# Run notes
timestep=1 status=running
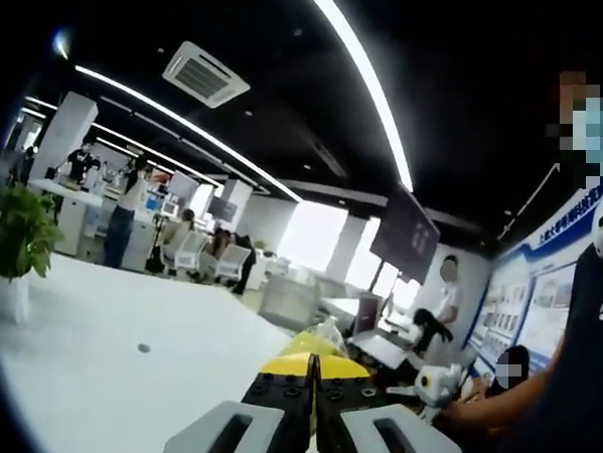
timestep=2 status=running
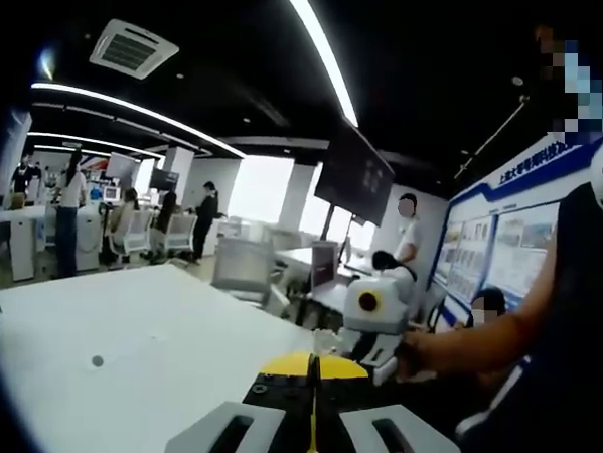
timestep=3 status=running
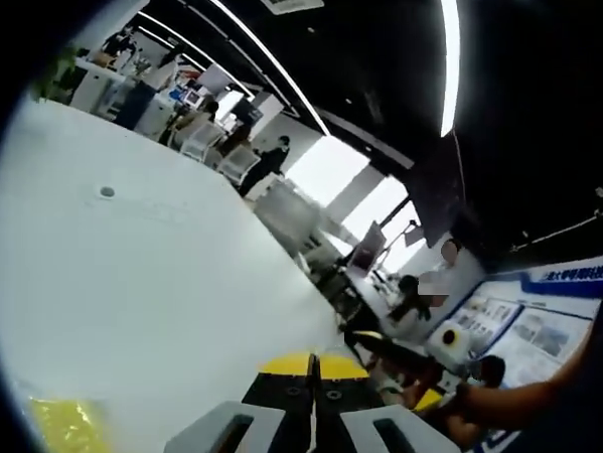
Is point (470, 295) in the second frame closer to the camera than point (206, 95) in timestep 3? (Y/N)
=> Y
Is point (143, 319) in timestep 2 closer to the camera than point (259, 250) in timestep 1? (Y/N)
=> Y
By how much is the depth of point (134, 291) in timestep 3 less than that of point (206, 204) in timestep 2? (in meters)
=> 3.02
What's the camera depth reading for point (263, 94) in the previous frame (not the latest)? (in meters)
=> 2.73
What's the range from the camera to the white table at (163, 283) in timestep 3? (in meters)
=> 0.29
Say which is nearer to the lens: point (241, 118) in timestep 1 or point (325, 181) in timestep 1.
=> point (241, 118) in timestep 1
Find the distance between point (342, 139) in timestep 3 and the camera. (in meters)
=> 5.31
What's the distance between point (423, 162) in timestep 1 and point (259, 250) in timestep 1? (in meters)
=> 3.47
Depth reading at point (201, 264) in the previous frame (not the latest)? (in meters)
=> 3.50
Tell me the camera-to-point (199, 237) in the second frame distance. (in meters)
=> 3.27
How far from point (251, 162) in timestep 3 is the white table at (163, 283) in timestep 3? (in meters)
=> 2.96
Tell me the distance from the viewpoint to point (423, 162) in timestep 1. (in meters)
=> 2.40
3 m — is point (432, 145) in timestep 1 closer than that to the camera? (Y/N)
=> Y
